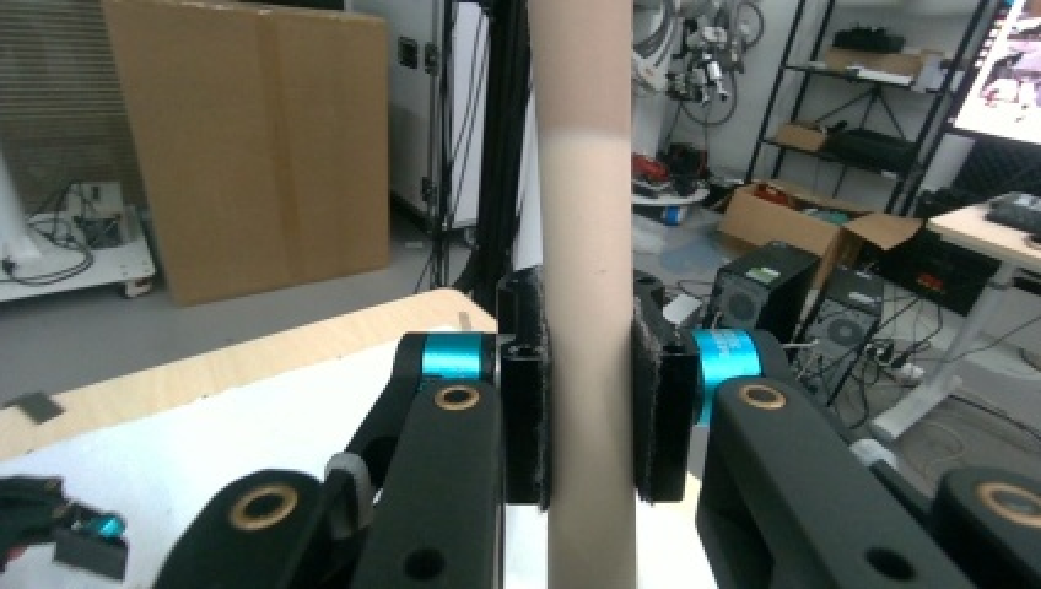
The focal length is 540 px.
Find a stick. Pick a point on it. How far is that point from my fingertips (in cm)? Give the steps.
Where the fingertips would meet: pixel (562, 324), depth ≈ 11.2 cm
Stick: pixel (588, 246), depth ≈ 8.0 cm
Forward = object depth - fingertip depth = 8.0 - 11.2 = -3.2 cm
Right of the fingertips ≈ 0.1 cm
Down from the fingertips ≈ -1.4 cm
Straight-line distance = sqrt(forward^2 + right^2 + down^2) = sqrt((-3.2)^2 + 0.1^2 + (-1.4)^2) = 3.5 cm
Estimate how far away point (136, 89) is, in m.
1.491
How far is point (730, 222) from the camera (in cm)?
261.5
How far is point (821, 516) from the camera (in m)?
0.050
